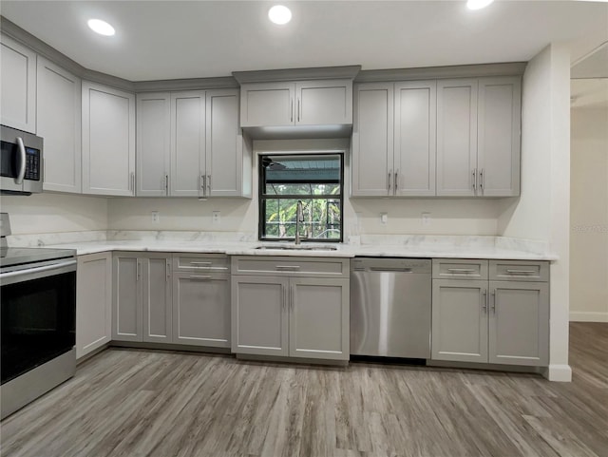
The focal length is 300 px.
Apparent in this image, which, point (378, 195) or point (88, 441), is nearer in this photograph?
point (88, 441)

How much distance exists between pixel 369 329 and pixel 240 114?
221 centimetres

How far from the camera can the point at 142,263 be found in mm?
2623

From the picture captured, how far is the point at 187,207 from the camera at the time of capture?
3285mm

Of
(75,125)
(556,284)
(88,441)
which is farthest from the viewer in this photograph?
(75,125)

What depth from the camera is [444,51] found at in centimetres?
236

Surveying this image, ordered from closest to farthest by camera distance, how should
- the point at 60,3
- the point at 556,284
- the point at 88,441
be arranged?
the point at 88,441, the point at 60,3, the point at 556,284

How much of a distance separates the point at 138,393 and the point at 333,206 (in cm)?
230

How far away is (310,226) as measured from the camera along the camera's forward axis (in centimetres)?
320

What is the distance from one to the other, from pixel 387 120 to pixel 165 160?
2.19m

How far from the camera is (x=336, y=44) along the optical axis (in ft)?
7.43

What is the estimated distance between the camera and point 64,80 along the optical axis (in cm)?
252

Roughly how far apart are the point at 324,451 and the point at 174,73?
3.16 meters

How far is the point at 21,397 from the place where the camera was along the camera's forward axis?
71.8 inches

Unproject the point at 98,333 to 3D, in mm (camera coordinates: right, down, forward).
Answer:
(-1745, 895, 2512)

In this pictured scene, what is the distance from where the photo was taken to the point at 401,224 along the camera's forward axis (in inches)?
119

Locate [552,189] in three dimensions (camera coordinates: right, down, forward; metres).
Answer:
(1.85, -0.29, 2.21)

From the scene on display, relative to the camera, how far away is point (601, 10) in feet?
6.25

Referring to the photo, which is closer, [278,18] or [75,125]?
[278,18]

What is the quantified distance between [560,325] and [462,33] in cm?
228

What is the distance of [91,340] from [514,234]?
3.74 metres

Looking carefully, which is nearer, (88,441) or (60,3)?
(88,441)

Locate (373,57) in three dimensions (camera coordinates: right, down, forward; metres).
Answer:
(0.58, -1.41, 2.44)
